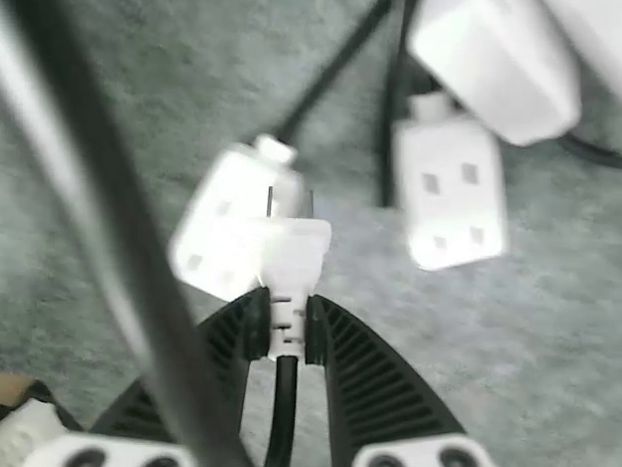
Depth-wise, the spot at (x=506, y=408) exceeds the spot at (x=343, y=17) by 73 mm.
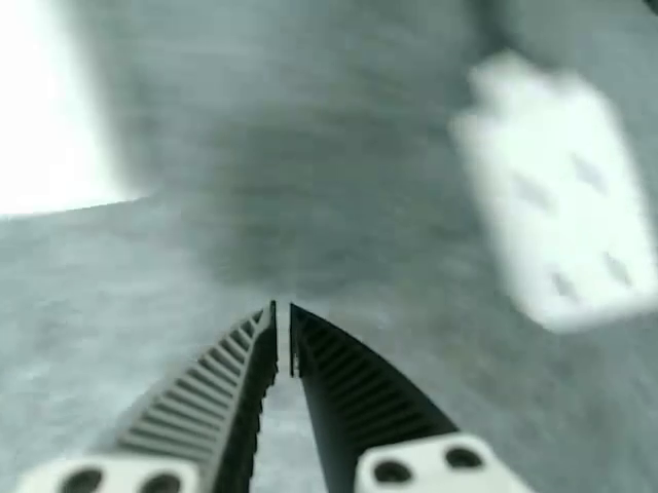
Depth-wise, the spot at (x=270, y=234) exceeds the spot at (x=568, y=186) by 25 mm.
